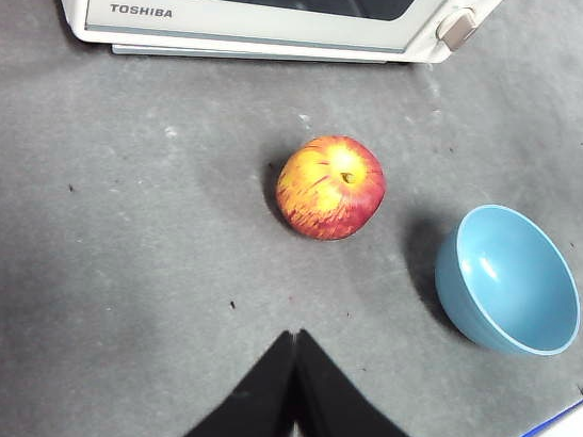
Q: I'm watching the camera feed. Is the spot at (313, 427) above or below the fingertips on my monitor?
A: below
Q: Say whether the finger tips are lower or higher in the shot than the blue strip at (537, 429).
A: higher
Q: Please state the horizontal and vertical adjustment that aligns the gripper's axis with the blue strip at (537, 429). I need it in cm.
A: 19.2 cm right; 21.7 cm down
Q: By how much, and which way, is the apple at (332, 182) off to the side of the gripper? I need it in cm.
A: 2.3 cm right
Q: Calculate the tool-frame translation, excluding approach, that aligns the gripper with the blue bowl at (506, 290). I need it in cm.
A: 18.4 cm right; 13.1 cm down
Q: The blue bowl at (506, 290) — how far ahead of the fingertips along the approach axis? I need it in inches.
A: about 10.8 in
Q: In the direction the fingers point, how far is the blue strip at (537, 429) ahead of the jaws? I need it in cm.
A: about 20.3 cm
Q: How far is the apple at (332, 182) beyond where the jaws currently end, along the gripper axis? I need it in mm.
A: about 211 mm
